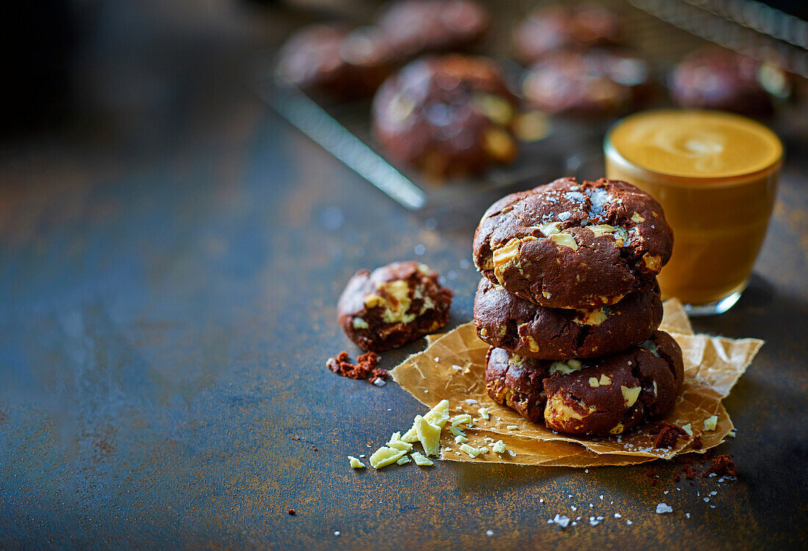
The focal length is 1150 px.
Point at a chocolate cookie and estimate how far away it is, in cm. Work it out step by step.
Pixel: (574, 242)
Edges: (474, 249), (672, 235)
Apparent size = sqrt((672 - 474)^2 + (249 - 235)^2) = 198 px
Physical size: about 6.8 cm
Depth = focal length * physical size / apparent size = 1150 * 6.8 / 198 = 39.5 cm
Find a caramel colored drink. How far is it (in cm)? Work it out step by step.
Pixel: (701, 194)
Edges: (676, 110), (735, 300)
Apparent size = sqrt((735 - 676)^2 + (300 - 110)^2) = 199 px
Physical size: about 8.2 cm
Depth = focal length * physical size / apparent size = 1150 * 8.2 / 199 = 47.4 cm
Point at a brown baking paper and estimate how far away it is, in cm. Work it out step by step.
Pixel: (555, 448)
Edges: (400, 384), (726, 394)
Apparent size = sqrt((726 - 400)^2 + (394 - 384)^2) = 326 px
Physical size: about 12.3 cm
Depth = focal length * physical size / apparent size = 1150 * 12.3 / 326 = 43.4 cm
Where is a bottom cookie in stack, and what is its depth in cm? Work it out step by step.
Pixel: (589, 387)
Edges: (487, 390), (681, 382)
Apparent size = sqrt((681 - 487)^2 + (390 - 382)^2) = 194 px
Physical size: about 6.9 cm
Depth = focal length * physical size / apparent size = 1150 * 6.9 / 194 = 40.9 cm
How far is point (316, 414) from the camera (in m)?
0.433
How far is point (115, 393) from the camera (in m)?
0.457
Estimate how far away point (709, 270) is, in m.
0.473
